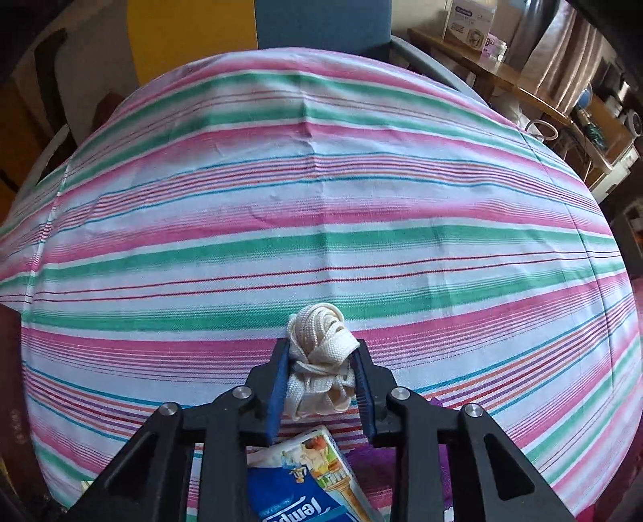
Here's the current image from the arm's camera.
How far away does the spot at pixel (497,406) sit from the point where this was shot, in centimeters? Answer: It's roughly 12 centimeters from the lens.
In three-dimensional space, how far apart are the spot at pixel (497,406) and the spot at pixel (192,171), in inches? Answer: Roughly 12 inches in a straight line.
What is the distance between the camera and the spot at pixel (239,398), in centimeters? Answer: Close to 7 centimeters.
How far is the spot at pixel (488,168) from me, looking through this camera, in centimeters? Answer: Maybe 19 centimeters.
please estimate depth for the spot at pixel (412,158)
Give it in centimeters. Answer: The camera is 19 centimeters from the spot at pixel (412,158).
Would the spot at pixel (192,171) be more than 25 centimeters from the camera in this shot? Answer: No
